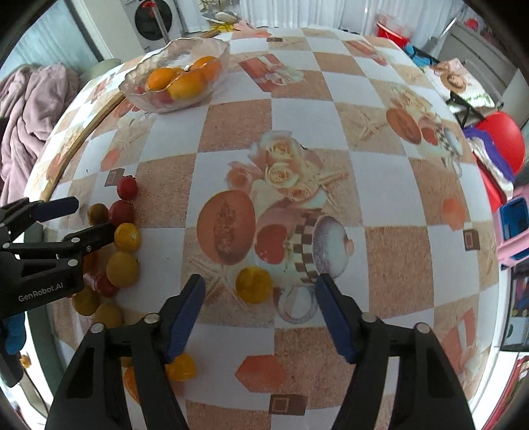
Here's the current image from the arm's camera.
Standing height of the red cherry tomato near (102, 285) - 1.7 centimetres
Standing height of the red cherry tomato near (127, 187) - 1.5 centimetres
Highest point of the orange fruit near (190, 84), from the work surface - 3.9 centimetres
